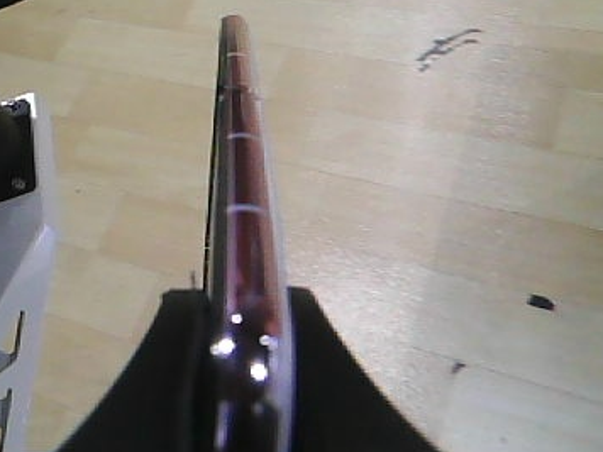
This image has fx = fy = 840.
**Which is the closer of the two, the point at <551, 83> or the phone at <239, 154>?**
The phone at <239, 154>

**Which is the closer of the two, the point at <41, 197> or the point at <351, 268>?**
The point at <41, 197>

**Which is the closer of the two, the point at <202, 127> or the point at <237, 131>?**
The point at <237, 131>

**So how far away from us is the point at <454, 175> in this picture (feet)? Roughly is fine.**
5 ft

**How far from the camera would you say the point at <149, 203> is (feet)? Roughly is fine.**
5 ft

